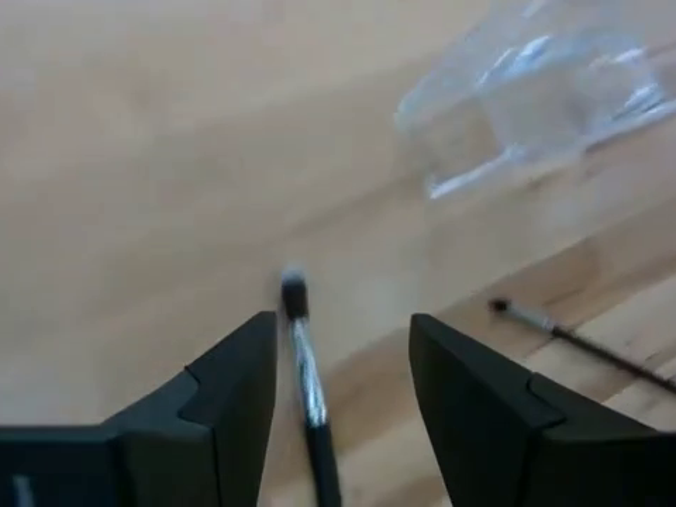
1. Which is closest to the camera between the spot at pixel (30, 290) and the spot at pixel (410, 48)?
A. the spot at pixel (30, 290) B. the spot at pixel (410, 48)
A
2. Which is closest to the camera between the spot at pixel (380, 179) and the spot at pixel (37, 292)?
A. the spot at pixel (37, 292) B. the spot at pixel (380, 179)
A
3. Which is closest to the camera between the spot at pixel (142, 117) and the spot at pixel (403, 100)?
A. the spot at pixel (142, 117) B. the spot at pixel (403, 100)
A
4. Does the spot at pixel (378, 278) fall at a range of less than 500 millimetres from the camera?
A. No B. Yes
B
5. In the actual world, the spot at pixel (410, 48) is how far from the spot at pixel (37, 292)?
A. 227 millimetres B. 158 millimetres C. 327 millimetres
A
